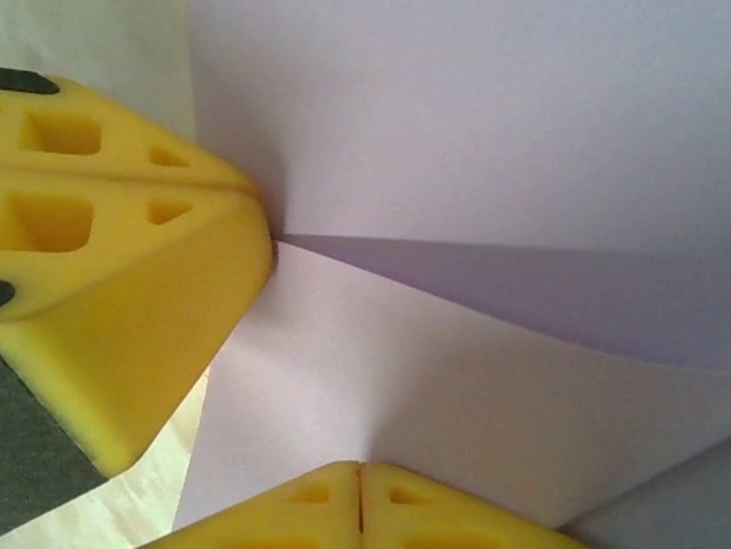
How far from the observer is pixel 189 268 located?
8.1cm

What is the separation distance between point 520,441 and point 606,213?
29 mm

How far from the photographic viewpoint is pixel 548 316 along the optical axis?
0.225ft

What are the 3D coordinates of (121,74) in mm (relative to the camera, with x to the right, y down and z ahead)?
(-47, -38, 119)

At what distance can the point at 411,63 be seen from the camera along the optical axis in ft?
0.24

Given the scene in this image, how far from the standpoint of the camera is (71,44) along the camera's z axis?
0.13 meters

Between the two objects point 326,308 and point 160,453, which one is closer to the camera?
point 326,308

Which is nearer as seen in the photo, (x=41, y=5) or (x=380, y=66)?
(x=380, y=66)

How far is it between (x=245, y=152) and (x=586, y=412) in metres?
0.06

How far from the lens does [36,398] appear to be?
70 millimetres

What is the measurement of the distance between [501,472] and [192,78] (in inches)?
3.03

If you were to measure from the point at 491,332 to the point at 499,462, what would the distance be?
0.65 inches

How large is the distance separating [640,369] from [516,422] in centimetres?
1.7

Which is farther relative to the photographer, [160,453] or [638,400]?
[160,453]

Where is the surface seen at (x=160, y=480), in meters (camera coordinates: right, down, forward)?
(-0.048, 0.048, 0.148)

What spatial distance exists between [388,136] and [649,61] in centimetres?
3.1

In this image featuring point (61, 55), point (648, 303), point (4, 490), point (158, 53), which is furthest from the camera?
point (61, 55)

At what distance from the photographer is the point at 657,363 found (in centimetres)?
6.2

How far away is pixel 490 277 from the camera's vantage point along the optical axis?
0.07m

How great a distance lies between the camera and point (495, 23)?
0.07 m

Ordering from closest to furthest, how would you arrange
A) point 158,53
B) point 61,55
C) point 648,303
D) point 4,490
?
point 648,303, point 4,490, point 158,53, point 61,55

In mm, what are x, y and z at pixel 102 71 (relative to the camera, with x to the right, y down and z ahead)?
(-53, -41, 124)

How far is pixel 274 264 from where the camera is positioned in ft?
0.33
